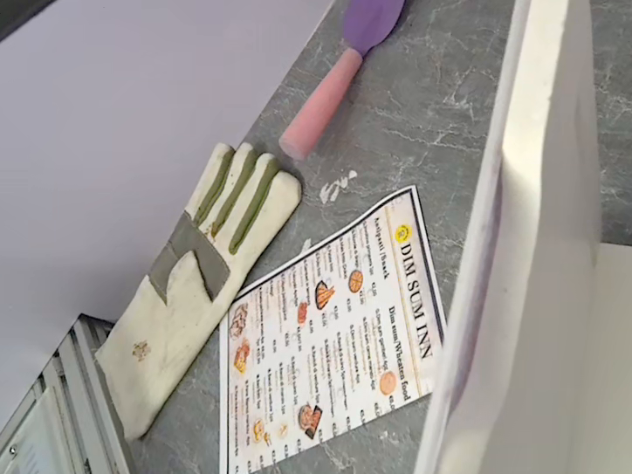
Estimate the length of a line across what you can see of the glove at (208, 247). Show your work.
Real span ≈ 25.2 cm
Edge pixels: (111, 395), (270, 155)
Span in the image = √((270 - 111)² + (395 - 155)²) = 288 px
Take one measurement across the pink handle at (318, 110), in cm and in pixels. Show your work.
Real span ≈ 10.3 cm
Edge pixels: (288, 156), (357, 52)
Span in the image = √((357 - 288)² + (156 - 52)²) = 125 px
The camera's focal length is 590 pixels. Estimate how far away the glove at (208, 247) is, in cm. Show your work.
Depth = focal length × real span / span in the image = 590 × 25.2 / 288 = 51.6 cm
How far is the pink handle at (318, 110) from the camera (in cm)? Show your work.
Depth = focal length × real span / span in the image = 590 × 10.3 / 125 = 48.6 cm
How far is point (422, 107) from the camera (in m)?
0.44
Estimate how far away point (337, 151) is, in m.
0.48
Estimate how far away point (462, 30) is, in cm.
44.9
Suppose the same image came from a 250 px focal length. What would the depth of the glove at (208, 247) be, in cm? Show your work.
Depth = focal length × real span / span in the image = 250 × 25.2 / 288 = 21.9 cm
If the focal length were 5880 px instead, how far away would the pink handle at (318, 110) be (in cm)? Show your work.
Depth = focal length × real span / span in the image = 5880 × 10.3 / 125 = 484.5 cm
